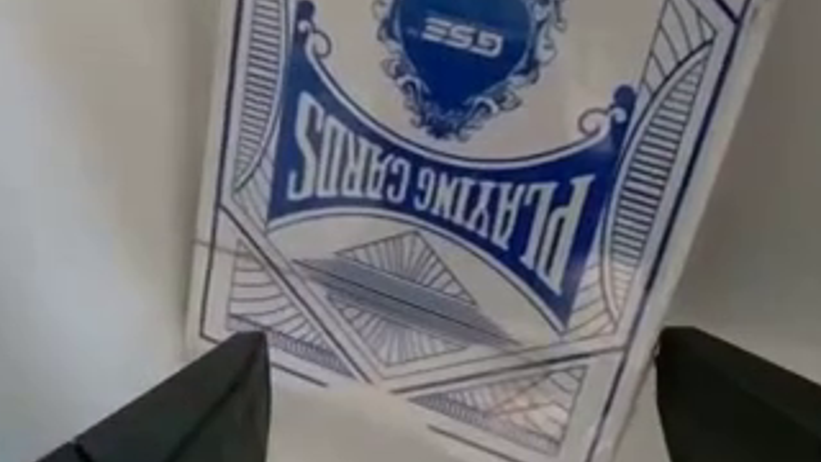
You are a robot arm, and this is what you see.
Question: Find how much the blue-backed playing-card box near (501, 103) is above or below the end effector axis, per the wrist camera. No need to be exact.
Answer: The blue-backed playing-card box near (501, 103) is 4cm up.

